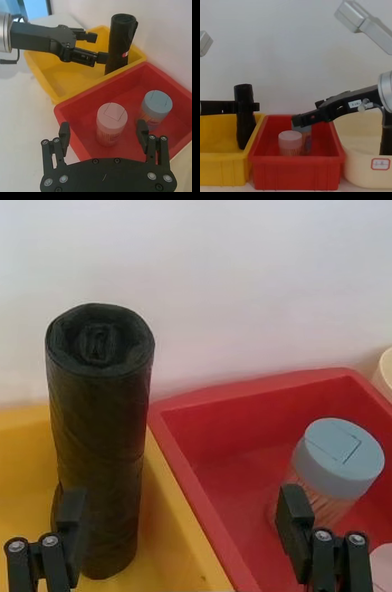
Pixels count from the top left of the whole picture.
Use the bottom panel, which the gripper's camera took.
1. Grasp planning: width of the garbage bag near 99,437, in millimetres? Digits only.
42
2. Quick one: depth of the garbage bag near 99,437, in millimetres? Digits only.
185
